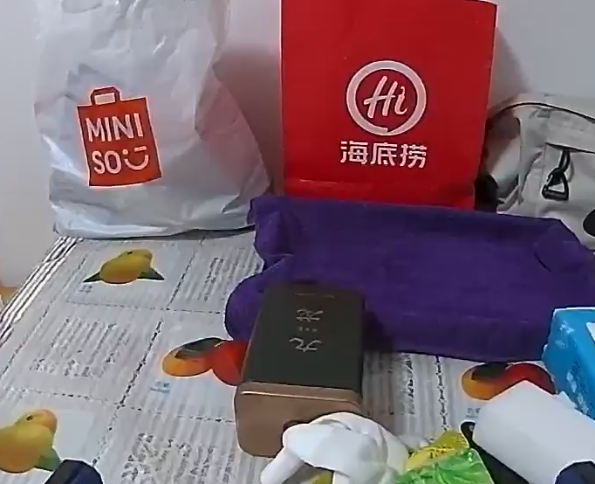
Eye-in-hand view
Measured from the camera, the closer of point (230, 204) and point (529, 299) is point (529, 299).
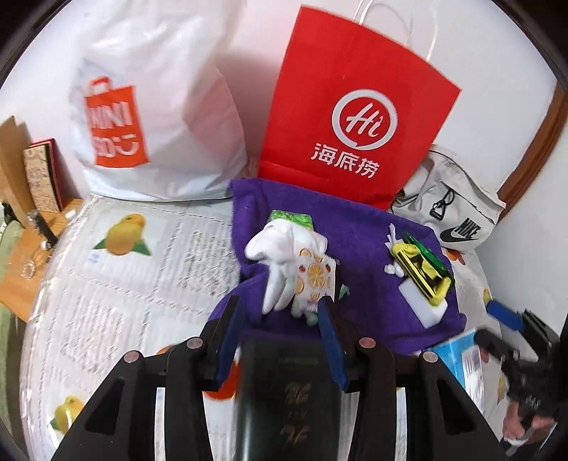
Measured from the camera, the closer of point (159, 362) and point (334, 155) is point (159, 362).
